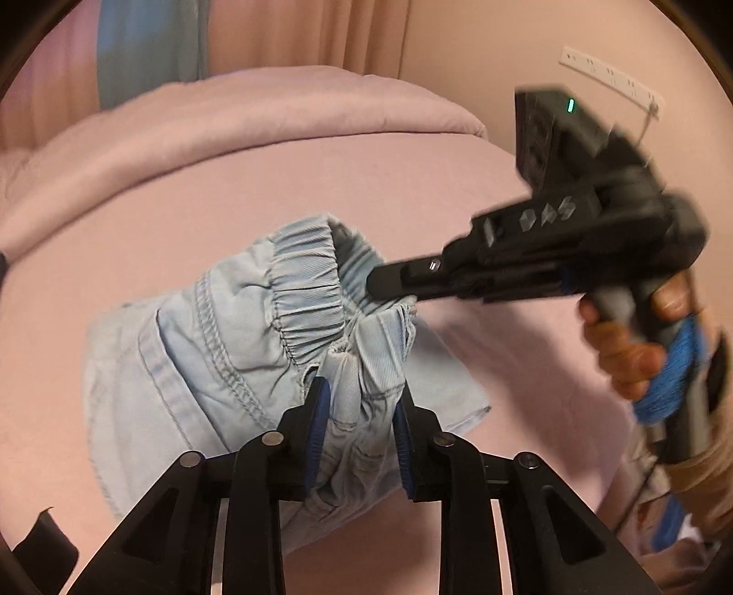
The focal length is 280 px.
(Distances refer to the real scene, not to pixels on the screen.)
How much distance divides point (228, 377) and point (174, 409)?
3.1 centimetres

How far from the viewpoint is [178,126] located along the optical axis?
299 millimetres

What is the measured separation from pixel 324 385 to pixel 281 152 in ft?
1.345

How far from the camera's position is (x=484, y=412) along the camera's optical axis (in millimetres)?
164

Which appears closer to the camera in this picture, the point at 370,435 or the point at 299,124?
the point at 370,435

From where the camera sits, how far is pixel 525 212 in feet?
0.253

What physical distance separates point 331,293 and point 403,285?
32 millimetres

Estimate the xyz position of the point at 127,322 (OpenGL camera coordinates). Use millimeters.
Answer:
(-144, -4, -129)

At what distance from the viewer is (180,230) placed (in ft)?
0.796

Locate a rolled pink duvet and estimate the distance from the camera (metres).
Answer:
(228, 128), 0.337 metres

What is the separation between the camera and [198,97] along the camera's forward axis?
0.452m

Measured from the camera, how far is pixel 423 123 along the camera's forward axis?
0.518 meters

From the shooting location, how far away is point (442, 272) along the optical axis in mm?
111

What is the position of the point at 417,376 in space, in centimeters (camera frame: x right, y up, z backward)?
(3.0, -3.4, -15.6)

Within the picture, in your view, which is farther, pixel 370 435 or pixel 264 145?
pixel 264 145

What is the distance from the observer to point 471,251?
0.099 meters

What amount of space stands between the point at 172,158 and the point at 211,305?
14.77 inches

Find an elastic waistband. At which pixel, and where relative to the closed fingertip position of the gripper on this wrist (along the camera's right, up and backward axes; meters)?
(307,293), offset (-0.025, 0.045, 0.006)

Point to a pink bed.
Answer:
(183,192)

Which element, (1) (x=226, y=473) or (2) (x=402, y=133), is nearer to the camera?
(1) (x=226, y=473)
